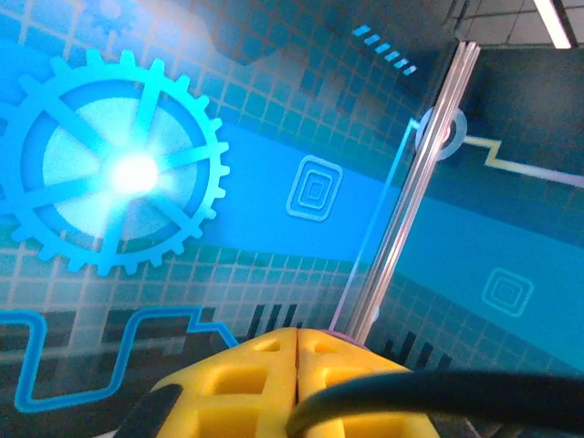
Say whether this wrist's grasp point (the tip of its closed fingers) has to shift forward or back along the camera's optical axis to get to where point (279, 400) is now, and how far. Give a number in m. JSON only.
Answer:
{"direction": "back", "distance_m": 0.034}

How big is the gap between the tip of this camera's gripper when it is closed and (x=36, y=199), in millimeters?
428

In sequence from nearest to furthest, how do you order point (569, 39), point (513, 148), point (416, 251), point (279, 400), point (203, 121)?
point (279, 400)
point (203, 121)
point (513, 148)
point (416, 251)
point (569, 39)

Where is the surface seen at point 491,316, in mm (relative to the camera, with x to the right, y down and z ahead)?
(385, 189, 680)

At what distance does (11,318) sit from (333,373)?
0.502 meters

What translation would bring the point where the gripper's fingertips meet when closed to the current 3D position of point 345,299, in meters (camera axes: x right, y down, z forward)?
(0.124, 0.157, 0.743)

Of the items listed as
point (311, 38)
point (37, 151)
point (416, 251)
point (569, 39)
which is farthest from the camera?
point (569, 39)

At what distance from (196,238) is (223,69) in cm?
24.8

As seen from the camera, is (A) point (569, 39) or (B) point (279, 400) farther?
(A) point (569, 39)

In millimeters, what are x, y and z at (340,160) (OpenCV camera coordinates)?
(93, -111, 676)

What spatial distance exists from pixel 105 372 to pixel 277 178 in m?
0.398

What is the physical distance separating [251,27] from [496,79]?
533 mm

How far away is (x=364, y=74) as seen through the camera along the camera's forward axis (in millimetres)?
639

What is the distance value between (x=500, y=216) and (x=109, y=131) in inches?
27.08

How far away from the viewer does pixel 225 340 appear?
65.2cm

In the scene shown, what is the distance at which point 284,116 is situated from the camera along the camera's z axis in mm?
568

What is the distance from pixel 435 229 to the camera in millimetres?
783

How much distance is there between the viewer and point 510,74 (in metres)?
0.705

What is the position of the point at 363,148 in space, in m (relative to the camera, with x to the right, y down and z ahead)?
(0.142, -0.139, 0.703)

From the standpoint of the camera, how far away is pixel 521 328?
642 mm

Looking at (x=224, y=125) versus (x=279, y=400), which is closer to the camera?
(x=279, y=400)

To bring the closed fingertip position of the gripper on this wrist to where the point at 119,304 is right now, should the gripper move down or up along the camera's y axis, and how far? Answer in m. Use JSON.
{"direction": "down", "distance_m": 0.088}

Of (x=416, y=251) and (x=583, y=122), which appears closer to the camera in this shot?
(x=583, y=122)

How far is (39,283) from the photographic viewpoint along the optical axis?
0.430 m

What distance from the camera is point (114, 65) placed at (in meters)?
0.404

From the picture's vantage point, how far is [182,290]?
56.0 centimetres

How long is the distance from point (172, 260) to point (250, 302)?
0.186 m
